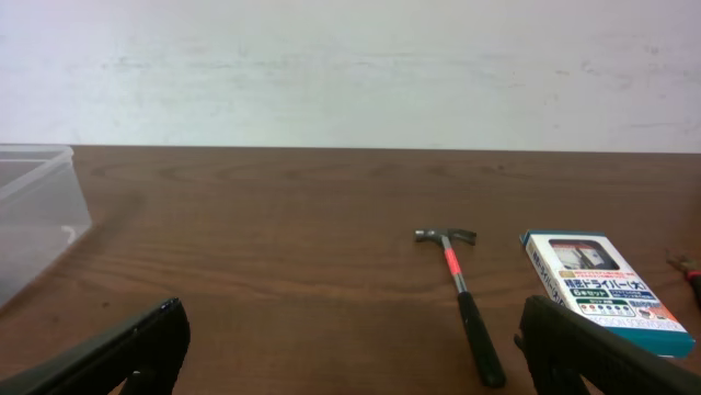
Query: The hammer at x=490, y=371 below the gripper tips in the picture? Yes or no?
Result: yes
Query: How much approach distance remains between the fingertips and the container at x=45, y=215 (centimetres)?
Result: 23.5 centimetres
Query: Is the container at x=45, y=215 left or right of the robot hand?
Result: left
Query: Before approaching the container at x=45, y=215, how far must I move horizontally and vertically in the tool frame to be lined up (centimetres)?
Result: 30.1 centimetres to the left, then 9.2 centimetres down
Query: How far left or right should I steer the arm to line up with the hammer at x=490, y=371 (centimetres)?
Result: 10.1 centimetres to the right
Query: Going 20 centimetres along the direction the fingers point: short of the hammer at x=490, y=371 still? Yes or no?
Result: no
